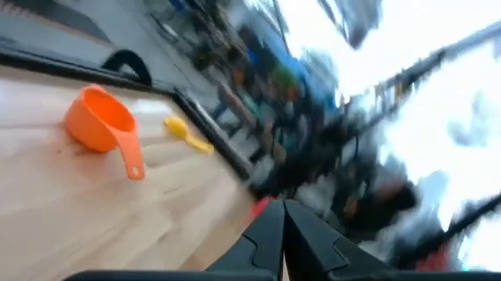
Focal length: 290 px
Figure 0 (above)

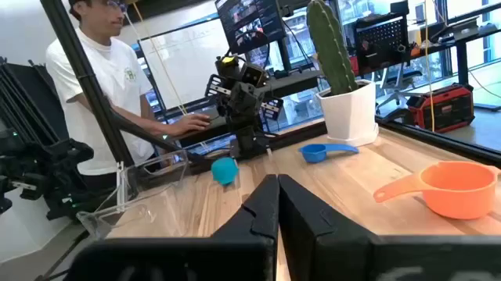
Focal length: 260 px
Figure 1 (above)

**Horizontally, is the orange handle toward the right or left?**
right

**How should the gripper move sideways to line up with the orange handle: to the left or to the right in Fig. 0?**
left

